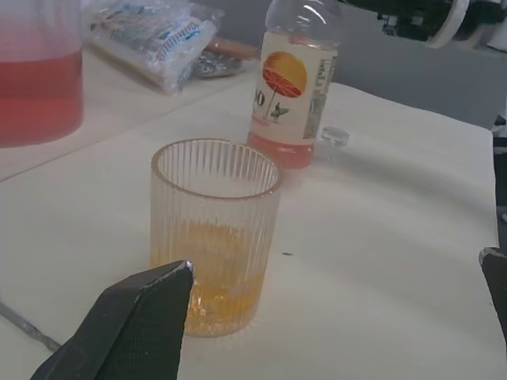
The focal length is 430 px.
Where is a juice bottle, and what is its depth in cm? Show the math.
Location: (302, 22)
Edge pixels: (261, 63), (332, 74)
Apparent span = √((332 − 261)² + (74 − 63)²) = 72 px
True span ≈ 6.2 cm
Depth = focal length × true span / apparent span = 430 × 6.2 / 72 = 37.0 cm
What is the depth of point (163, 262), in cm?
22.6
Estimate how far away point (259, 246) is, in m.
0.23
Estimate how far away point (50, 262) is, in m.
0.27
